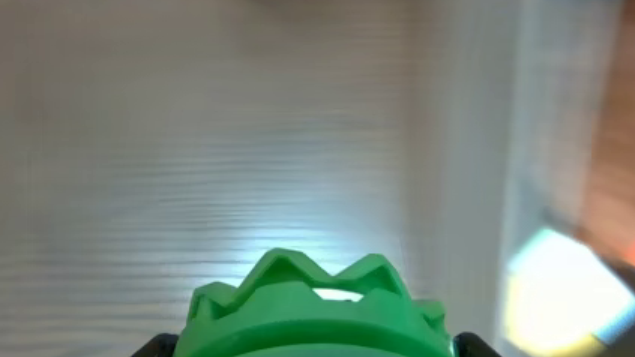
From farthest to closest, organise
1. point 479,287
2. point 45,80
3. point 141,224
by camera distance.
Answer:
point 479,287 > point 141,224 > point 45,80

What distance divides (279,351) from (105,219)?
0.192m

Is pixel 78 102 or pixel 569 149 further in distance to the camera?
pixel 569 149

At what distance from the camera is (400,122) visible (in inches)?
9.57

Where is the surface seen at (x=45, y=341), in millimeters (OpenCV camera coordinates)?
(-141, 85, 247)

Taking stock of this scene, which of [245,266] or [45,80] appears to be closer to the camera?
[45,80]

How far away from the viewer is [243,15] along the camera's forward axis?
0.727ft

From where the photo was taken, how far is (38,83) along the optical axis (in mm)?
217

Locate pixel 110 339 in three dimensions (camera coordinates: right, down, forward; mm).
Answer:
(-109, 85, 251)

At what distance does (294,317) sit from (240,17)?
176 millimetres

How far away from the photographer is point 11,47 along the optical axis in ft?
0.695

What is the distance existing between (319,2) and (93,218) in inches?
5.87

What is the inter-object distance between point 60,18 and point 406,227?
191mm

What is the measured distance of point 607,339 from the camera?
0.286m

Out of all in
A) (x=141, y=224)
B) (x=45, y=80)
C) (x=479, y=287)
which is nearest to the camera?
(x=45, y=80)

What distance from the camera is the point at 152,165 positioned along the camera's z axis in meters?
0.232

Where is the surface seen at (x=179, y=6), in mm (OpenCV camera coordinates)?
(-62, -77, 217)

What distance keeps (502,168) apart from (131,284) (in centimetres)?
20.0

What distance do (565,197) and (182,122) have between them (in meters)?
0.202

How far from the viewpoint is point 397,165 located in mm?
248

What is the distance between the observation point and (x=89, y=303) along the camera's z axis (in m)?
0.245

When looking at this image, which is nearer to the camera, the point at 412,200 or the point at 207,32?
the point at 207,32

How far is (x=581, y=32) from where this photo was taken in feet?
0.790
